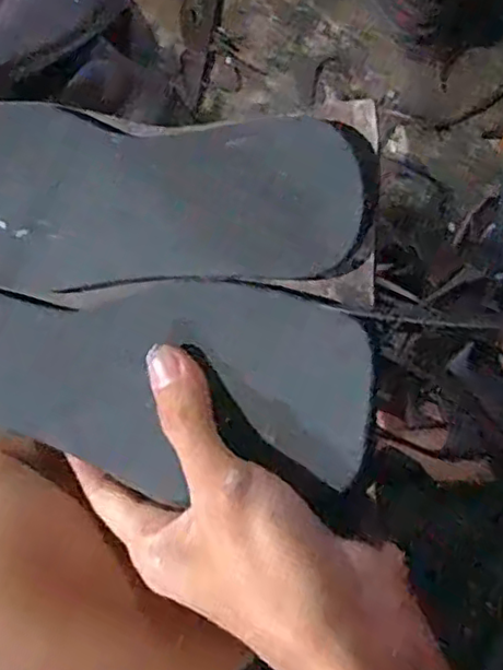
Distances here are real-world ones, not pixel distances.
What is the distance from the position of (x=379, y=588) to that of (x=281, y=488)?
4.7 centimetres

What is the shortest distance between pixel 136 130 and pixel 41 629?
215mm

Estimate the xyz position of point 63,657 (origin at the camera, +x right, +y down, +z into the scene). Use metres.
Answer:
(-0.079, 0.129, 0.310)

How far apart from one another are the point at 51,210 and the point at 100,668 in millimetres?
197

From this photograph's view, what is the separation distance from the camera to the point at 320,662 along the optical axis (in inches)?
9.59

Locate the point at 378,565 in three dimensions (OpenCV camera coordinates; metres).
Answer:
(0.045, 0.078, 0.259)

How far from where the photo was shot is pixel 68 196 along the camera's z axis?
29.3 cm

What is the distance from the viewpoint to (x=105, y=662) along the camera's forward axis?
0.316 metres

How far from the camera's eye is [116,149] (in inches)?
11.02

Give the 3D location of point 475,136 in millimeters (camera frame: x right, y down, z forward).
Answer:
(224, -201, 632)

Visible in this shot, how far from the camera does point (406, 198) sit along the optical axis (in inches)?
24.44

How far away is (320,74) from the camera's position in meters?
0.638

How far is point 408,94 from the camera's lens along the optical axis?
0.631 metres

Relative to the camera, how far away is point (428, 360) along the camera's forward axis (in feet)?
1.741

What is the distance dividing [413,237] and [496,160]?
0.123 meters

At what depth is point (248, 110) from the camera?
25.29 inches
